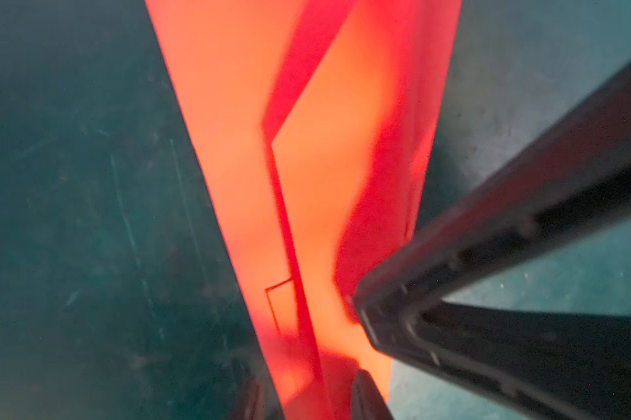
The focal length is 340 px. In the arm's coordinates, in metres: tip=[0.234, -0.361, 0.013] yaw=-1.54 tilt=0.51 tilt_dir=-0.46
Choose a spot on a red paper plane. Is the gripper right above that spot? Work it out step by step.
Red paper plane: pixel (250, 73)
Spot straight below the gripper: (304, 366)
Gap right in the picture ≈ -0.015 m
Gap up in the picture ≈ 0.076 m
Picture right, in the arm's axes = (cos(yaw), sin(yaw)) = (cos(-1.54), sin(-1.54)) = (0.031, -1.000)
Picture up, in the arm's axes = (-sin(yaw), cos(yaw)) = (1.000, 0.031)
Move = gap right × picture right + gap up × picture up = -0.015 × (0.031, -1.000) + 0.076 × (1.000, 0.031) = (0.076, 0.017) m
Target = tip + move = (0.234, -0.361) + (0.076, 0.017) = (0.310, -0.344) m
Distance to move = √(0.076² + 0.017²) = 0.078 m
Lined up (within 0.02 m)? 0.078 ≥ 0.02, so no
